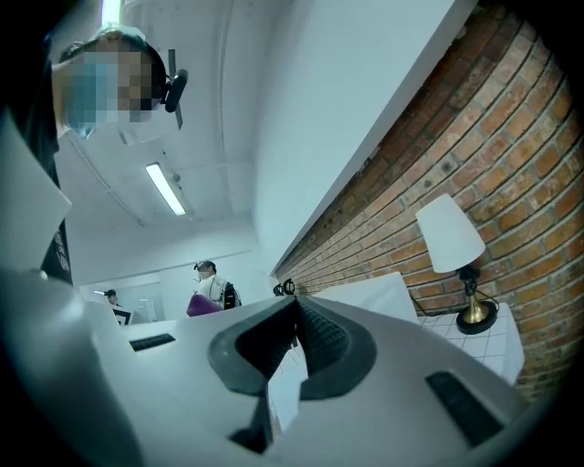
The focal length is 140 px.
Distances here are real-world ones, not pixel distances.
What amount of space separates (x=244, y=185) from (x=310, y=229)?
2.00m

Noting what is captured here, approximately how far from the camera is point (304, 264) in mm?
1420

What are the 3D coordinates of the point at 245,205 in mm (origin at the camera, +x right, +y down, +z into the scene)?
(-1167, -548, 3134)

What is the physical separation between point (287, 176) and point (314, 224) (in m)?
0.43

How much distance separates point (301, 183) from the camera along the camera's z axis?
33.66 inches

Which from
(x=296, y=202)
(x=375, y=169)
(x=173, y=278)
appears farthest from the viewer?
(x=173, y=278)

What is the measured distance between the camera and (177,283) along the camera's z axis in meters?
2.34

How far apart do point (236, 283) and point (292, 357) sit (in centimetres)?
244.7

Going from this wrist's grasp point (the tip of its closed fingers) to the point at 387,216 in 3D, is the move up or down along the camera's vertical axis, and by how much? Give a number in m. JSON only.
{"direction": "up", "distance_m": 0.105}

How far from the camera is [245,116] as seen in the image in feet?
4.70

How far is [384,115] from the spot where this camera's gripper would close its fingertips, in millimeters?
545

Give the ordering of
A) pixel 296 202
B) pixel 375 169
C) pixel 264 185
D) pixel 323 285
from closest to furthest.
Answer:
1. pixel 375 169
2. pixel 296 202
3. pixel 323 285
4. pixel 264 185

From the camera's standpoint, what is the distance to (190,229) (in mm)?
2918

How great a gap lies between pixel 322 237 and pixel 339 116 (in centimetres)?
76.6

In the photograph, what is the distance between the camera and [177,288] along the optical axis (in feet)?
7.52

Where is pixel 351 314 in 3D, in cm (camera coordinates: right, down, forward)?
(3.5, 5.3, 7.3)

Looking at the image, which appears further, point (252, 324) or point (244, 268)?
point (244, 268)

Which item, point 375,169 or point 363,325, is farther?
point 375,169

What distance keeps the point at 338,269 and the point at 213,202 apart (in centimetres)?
290.6

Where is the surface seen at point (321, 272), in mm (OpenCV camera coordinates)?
(223, 367, 1119)

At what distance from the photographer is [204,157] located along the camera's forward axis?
5.843 feet

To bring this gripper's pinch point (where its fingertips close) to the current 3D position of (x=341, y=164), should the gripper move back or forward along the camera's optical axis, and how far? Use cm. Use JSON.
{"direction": "forward", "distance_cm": 41.3}

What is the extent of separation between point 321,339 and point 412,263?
1.922 feet

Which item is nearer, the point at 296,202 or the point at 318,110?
the point at 318,110

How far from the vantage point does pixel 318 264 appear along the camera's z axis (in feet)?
3.78

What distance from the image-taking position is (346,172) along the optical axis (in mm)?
549

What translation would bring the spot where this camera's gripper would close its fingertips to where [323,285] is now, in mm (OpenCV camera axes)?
(252, 444, 1026)
